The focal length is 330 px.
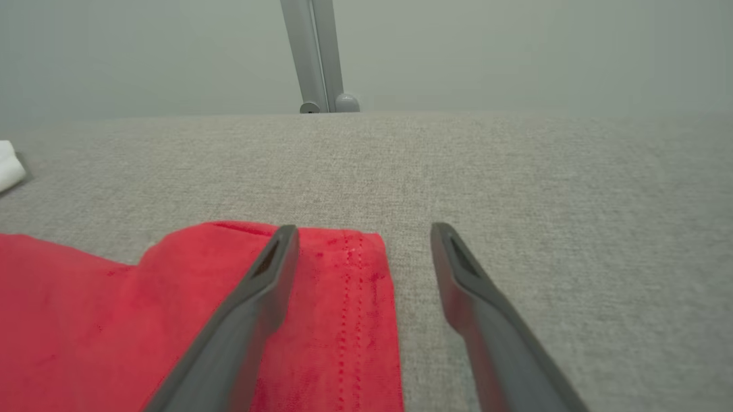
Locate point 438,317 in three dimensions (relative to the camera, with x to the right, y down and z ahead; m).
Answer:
(0.024, 0.038, 0.114)

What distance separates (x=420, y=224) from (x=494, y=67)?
16.76 inches

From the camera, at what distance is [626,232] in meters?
0.139

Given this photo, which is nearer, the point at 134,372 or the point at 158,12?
the point at 134,372

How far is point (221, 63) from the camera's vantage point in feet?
1.720

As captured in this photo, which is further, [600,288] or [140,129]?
[140,129]

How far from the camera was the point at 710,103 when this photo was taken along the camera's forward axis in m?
0.471

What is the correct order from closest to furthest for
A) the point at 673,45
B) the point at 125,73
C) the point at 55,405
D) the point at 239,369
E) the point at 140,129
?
the point at 239,369
the point at 55,405
the point at 140,129
the point at 673,45
the point at 125,73

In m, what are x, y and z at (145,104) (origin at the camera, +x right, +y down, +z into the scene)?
(-0.408, -0.189, 0.593)

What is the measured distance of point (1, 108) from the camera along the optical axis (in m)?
0.645

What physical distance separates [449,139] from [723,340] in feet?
0.477

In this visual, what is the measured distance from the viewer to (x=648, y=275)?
12.3 cm

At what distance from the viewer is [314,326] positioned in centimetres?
10.5

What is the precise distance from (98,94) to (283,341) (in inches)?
28.66

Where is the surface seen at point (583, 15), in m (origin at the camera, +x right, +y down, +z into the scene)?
(0.275, -0.241, 0.424)

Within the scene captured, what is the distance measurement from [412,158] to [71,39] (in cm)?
67.4

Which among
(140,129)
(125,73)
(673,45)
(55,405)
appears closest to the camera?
(55,405)

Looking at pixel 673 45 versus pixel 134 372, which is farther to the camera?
pixel 673 45

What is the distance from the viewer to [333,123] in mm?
233

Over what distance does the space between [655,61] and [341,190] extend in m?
0.518

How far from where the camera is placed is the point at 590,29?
433 millimetres

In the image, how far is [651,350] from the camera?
4.04 inches

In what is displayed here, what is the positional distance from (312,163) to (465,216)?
91 mm
